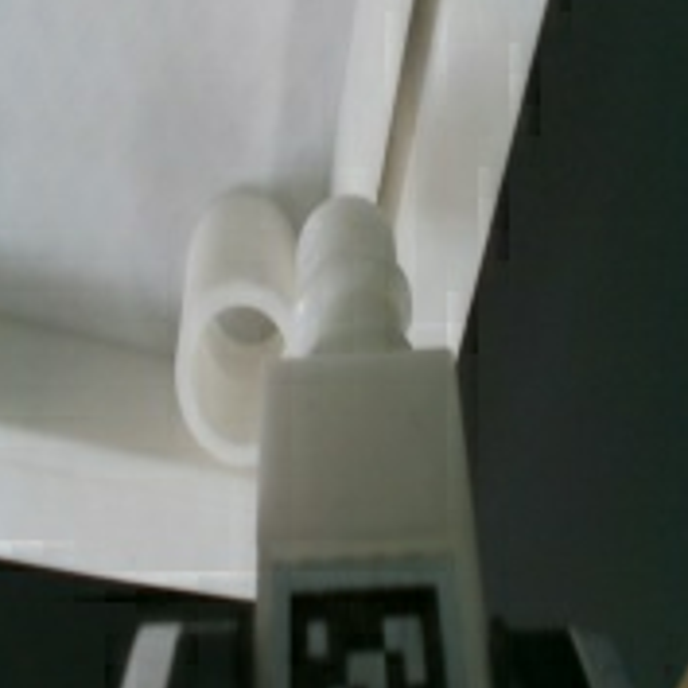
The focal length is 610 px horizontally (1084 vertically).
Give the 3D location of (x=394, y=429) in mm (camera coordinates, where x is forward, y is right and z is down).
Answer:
(83, 7, 6)

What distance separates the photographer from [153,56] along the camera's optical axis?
0.150m

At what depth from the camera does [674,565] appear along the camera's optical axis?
23.3 centimetres

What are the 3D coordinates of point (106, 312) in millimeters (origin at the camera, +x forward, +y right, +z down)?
(171, -66, -5)

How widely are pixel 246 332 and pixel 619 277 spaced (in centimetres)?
11.2

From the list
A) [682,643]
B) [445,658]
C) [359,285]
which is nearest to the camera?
[445,658]

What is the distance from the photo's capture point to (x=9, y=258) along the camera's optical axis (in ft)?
0.534

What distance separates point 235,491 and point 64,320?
55mm

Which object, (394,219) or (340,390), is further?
(394,219)

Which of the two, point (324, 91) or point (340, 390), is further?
point (324, 91)

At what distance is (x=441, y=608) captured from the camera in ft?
0.248

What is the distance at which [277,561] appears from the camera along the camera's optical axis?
0.253 ft

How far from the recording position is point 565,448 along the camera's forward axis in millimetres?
207

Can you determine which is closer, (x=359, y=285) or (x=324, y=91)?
(x=359, y=285)

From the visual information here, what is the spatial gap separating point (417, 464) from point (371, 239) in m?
0.027

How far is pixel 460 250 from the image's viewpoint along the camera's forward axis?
14.6cm

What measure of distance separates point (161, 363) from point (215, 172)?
0.038 m

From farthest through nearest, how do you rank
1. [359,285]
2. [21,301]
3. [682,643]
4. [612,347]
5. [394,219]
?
[682,643] > [612,347] > [21,301] > [394,219] > [359,285]

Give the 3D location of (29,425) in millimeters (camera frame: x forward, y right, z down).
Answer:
(153, -79, 12)

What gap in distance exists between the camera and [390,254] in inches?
3.99

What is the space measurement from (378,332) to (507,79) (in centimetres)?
5.8

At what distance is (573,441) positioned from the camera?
0.207m

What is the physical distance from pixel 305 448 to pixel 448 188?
7.1 centimetres
